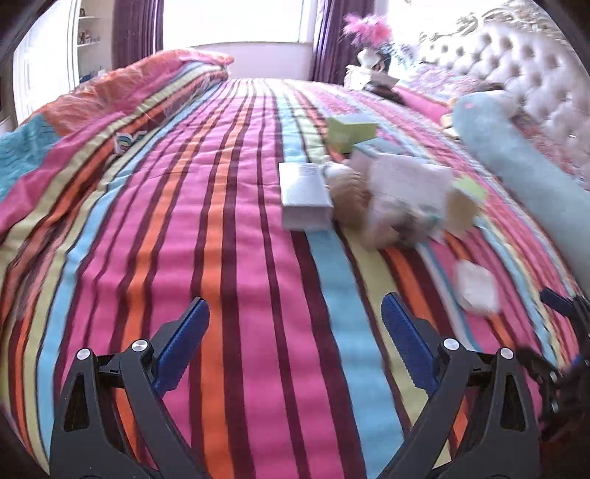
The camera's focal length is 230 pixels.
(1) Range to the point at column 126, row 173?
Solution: I'd say 0.274 m.
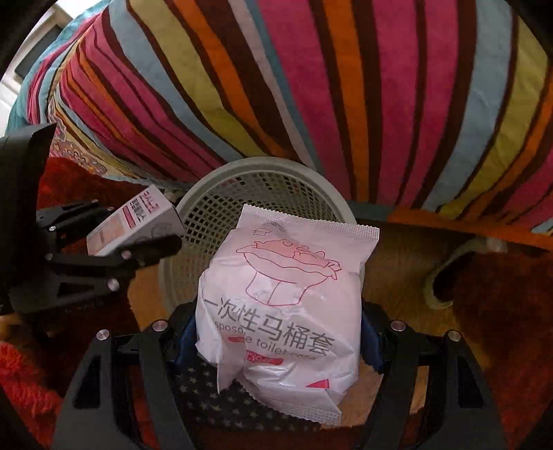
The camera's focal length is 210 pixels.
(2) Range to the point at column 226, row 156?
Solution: I'd say 0.278 m.
